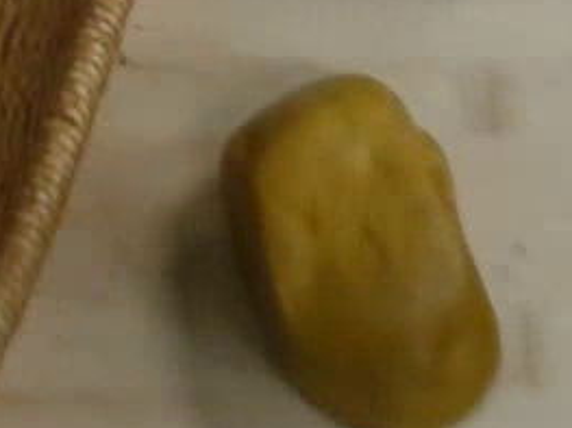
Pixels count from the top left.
> Depth check: is the yellow-brown potato at 364,259 in front of point 157,55 from the camera's point of view? (yes/no)
Yes
> Point 246,29 — depth, in millimeters? A rough figure will do.
Around 377 millimetres
> At what distance from the camera does point 72,329 appear, in millimeters? A rough figure will do.
Around 341 millimetres
> Camera distance of point 436,92, in millimeters? A rough figure will do.
Around 375 millimetres
